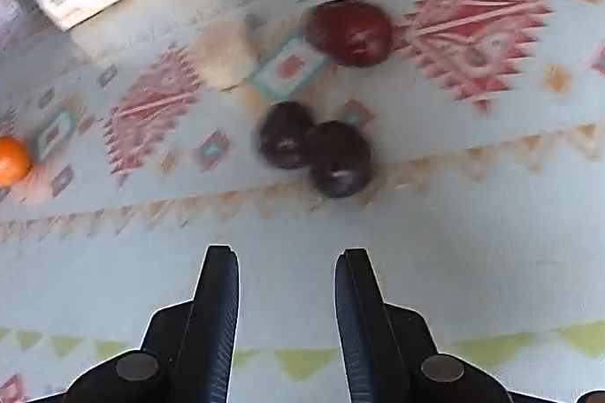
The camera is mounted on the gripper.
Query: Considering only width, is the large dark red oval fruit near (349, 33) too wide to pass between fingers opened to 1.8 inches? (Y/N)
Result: N
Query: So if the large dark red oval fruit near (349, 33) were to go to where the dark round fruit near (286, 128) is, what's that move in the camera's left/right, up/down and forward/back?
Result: 1.1 inches to the left / 1.6 inches down / 0.6 inches back
